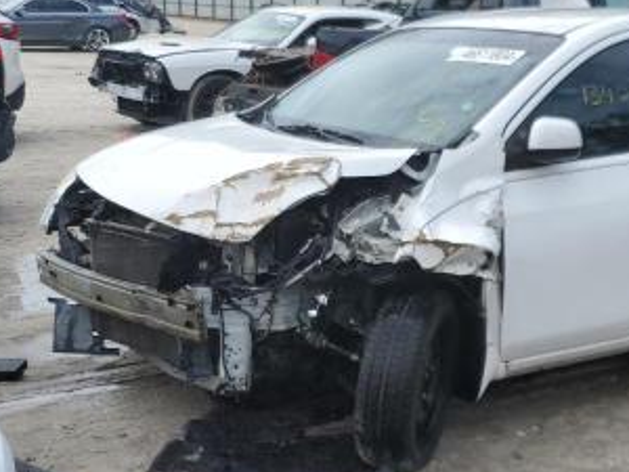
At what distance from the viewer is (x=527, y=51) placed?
16.2 ft

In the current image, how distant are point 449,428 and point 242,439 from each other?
0.88 m

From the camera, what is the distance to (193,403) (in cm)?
518

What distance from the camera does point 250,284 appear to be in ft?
14.0

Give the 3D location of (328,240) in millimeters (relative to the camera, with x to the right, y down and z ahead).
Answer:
(51, 16, 4318)

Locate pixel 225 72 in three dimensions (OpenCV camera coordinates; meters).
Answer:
(-0.99, -1.83, 13.44)

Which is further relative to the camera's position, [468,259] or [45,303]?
[45,303]

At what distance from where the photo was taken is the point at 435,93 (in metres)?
5.00

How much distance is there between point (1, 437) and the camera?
167 inches

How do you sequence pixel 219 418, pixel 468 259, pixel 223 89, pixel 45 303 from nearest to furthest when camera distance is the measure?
pixel 468 259 → pixel 219 418 → pixel 45 303 → pixel 223 89

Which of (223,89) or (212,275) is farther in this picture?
(223,89)

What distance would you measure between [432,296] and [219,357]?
811 millimetres

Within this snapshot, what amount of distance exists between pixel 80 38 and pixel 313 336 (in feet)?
85.6

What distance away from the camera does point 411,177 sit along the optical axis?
14.4 ft

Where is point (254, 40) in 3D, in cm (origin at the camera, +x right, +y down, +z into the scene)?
(-69, -227, 1395)

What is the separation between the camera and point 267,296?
4.27 meters

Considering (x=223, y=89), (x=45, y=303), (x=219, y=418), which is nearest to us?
(x=219, y=418)

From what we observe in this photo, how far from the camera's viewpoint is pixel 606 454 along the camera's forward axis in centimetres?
465

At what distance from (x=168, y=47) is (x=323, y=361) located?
955 cm

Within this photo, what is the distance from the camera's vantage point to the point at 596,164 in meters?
4.73

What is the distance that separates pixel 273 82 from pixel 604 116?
732 cm

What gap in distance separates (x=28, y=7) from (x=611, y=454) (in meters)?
26.1

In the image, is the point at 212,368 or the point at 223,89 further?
the point at 223,89
